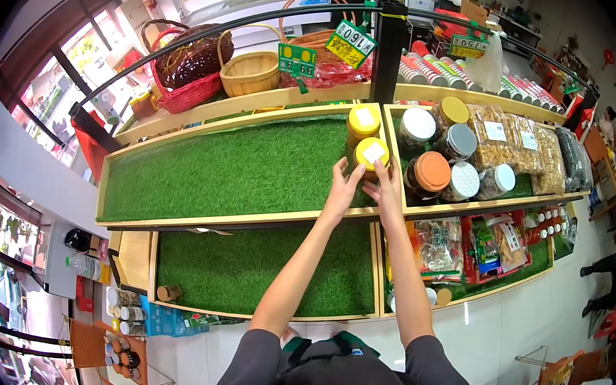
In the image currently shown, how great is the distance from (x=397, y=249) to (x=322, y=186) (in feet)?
0.935

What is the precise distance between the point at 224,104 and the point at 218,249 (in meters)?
0.658

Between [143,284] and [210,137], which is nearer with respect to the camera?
[210,137]

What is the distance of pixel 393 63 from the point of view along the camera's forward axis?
1.670 ft

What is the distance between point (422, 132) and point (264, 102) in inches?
20.44

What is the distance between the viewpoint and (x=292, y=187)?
2.125 feet

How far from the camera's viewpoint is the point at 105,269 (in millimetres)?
1552

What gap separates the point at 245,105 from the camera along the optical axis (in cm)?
74.3

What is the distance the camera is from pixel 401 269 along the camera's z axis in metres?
0.411

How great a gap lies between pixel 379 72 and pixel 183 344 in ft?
7.007

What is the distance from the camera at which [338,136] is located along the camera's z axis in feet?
2.194

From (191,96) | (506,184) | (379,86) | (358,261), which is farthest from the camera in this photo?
(358,261)

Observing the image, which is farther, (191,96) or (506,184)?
(191,96)

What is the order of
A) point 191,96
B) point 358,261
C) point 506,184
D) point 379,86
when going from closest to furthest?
point 506,184
point 379,86
point 191,96
point 358,261

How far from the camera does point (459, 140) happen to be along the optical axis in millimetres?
473

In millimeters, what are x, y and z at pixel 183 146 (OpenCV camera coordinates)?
(-448, -170, 728)

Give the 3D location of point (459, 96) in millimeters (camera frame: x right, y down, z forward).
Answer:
(542, -355, 637)

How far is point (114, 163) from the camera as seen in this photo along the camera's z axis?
752 millimetres

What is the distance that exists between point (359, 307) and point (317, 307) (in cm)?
18.1

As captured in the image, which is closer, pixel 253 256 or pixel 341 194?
pixel 341 194

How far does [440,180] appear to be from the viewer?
1.608 feet

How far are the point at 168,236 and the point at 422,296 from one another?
3.906ft

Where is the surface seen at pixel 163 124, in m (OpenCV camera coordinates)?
(-0.594, -0.286, 0.773)
